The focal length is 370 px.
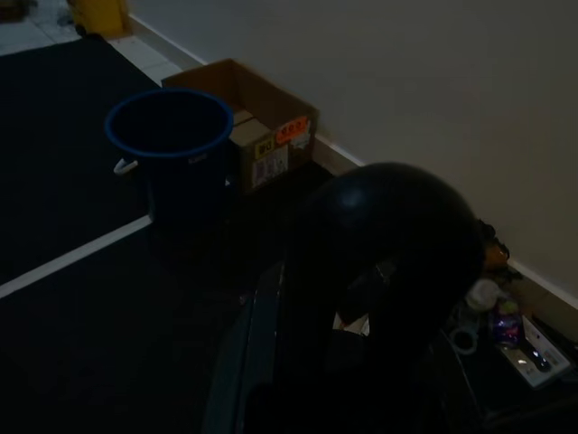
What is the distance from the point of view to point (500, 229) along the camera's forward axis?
2.534 ft

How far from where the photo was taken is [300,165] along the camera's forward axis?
108.6cm

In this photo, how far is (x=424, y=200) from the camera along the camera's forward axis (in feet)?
0.225

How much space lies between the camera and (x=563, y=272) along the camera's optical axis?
0.718 meters

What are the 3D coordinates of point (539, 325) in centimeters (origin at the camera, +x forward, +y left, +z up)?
(75.2, -52.7, -23.4)

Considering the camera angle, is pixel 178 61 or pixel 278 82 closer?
pixel 278 82

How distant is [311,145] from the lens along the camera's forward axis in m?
1.066

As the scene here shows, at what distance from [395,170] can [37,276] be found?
0.924 m

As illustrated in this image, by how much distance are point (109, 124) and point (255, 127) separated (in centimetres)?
48.3

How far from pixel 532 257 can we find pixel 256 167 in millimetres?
662

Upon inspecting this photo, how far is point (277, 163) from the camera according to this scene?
3.281ft

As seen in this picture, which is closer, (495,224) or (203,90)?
(495,224)

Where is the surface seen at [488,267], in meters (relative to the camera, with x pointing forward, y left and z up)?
(0.725, -0.401, -0.106)

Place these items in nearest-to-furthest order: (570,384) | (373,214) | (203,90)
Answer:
(373,214)
(570,384)
(203,90)

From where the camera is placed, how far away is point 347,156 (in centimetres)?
99.6

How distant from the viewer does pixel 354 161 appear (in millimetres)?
984

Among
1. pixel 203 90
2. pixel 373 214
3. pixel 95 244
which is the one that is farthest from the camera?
pixel 203 90

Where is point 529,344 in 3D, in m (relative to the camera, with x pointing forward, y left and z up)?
(0.702, -0.472, -0.254)

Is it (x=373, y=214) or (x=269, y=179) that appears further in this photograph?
(x=269, y=179)

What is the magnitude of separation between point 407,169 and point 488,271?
76.3 centimetres

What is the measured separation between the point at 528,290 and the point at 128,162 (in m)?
0.911

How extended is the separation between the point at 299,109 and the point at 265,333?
101.6 centimetres

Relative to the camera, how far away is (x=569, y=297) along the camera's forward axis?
0.727 metres
